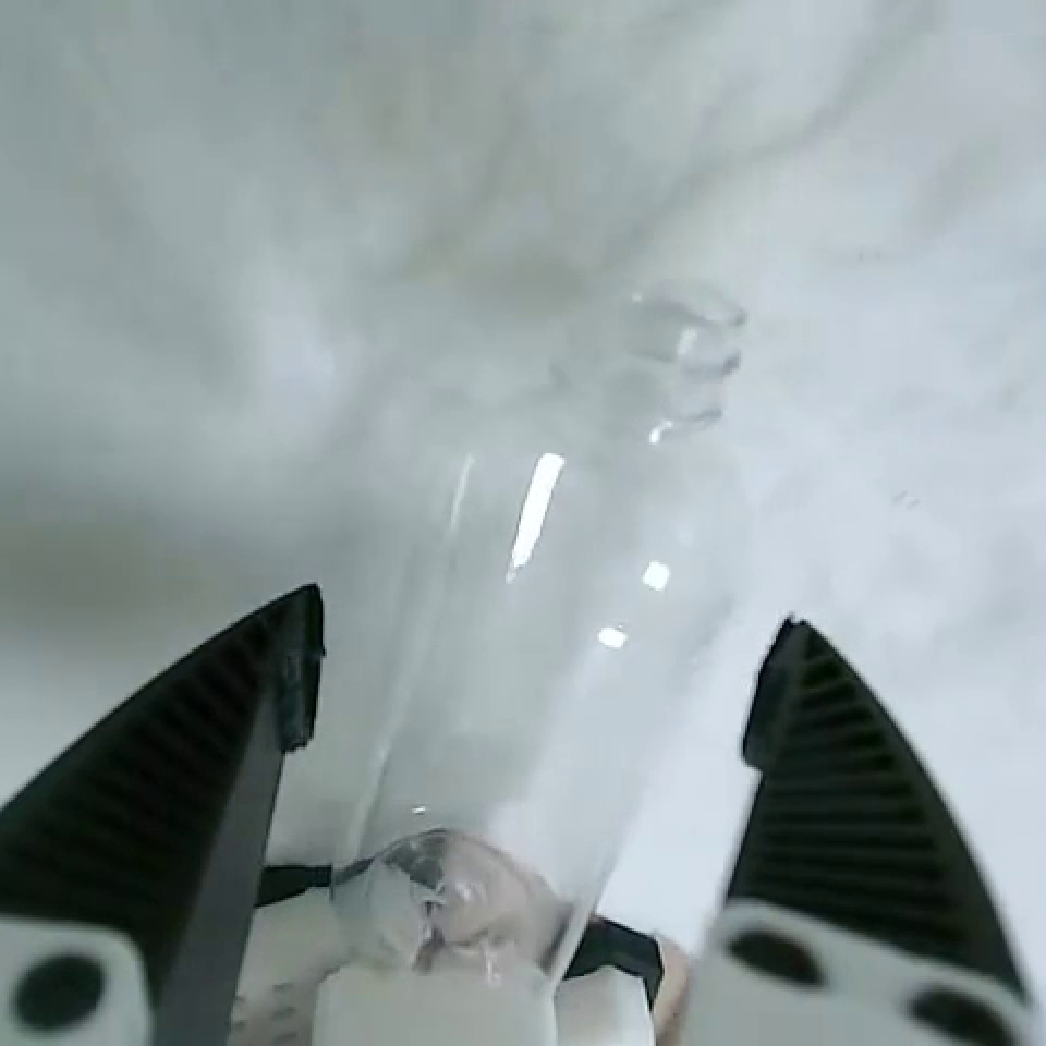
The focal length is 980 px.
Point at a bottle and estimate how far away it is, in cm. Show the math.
Pixel: (576, 554)
Endpoints: (401, 614), (687, 665)
Span in the image = √((687 − 401)² + (665 − 614)²) = 291 px
Physical span ≈ 5.0 cm
Depth = focal length × physical span ÷ span in the image = 980 × 5.0 ÷ 291 = 16.8 cm
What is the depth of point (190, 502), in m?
0.158
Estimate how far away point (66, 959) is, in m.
0.075
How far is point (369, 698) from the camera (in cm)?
17.7
